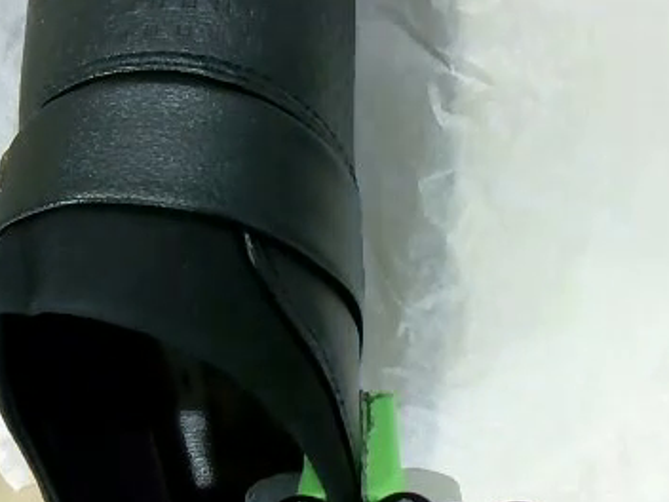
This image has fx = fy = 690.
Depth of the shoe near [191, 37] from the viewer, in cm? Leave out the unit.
10.2
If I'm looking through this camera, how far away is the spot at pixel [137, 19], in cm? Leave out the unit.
10.2
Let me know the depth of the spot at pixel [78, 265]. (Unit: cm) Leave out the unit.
8.9
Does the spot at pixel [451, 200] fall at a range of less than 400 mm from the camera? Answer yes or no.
Yes
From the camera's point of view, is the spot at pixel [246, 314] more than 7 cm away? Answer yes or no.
Yes
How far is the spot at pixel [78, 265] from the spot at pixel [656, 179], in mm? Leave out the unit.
197
